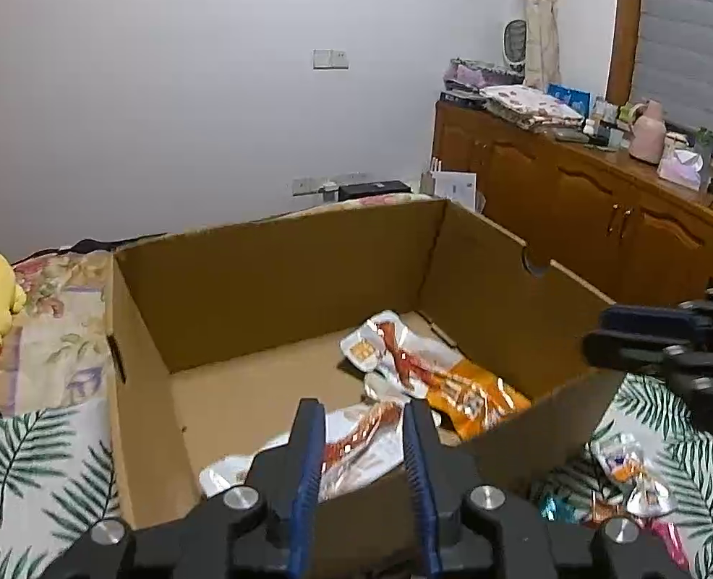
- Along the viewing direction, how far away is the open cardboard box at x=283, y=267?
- approximately 1.2 ft
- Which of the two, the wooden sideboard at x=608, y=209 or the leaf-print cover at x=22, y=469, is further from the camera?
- the wooden sideboard
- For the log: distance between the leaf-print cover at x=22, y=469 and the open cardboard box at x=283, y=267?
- approximately 0.9 ft
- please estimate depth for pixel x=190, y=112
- approximately 5.5 ft
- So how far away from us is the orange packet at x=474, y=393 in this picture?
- approximately 1.1 ft
